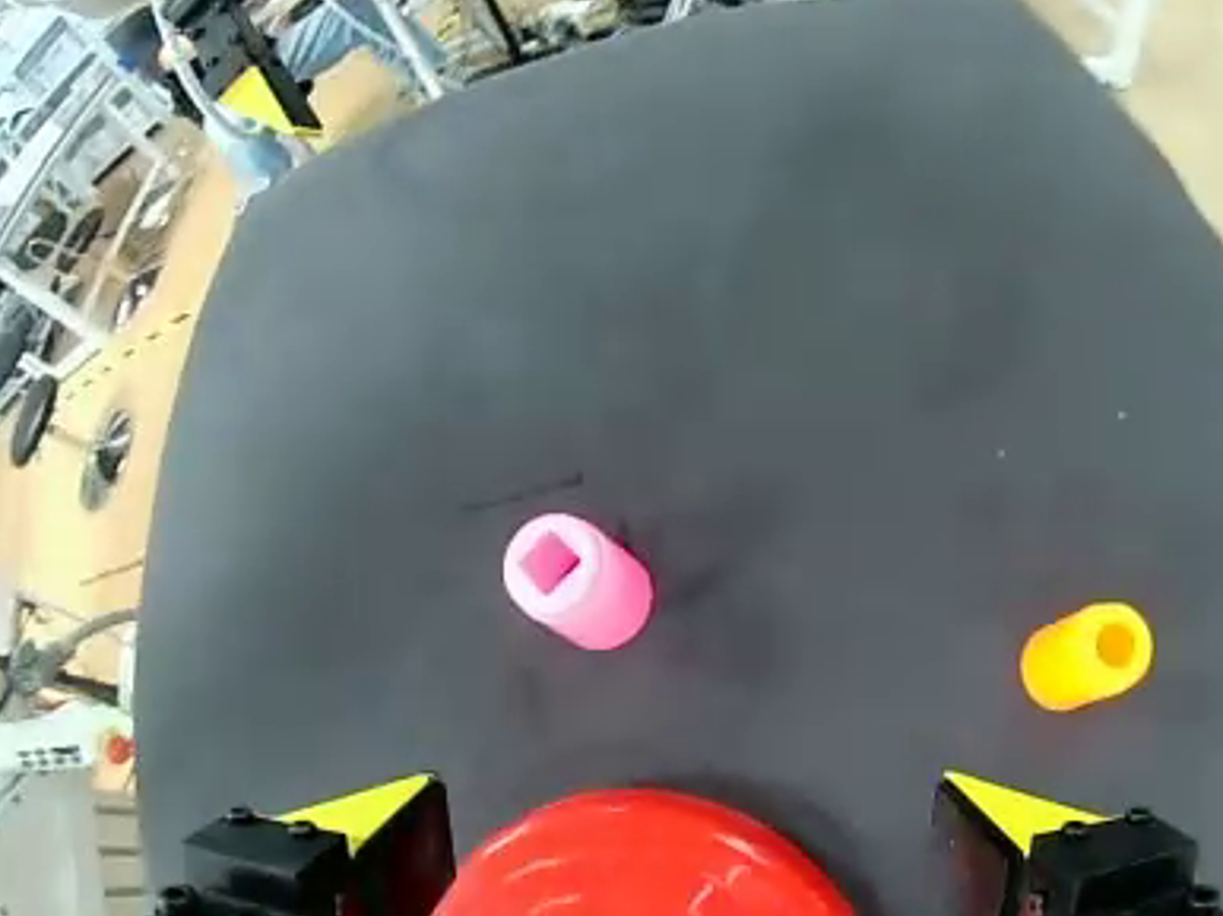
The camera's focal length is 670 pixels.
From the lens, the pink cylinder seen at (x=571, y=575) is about twenty-three centimetres away.
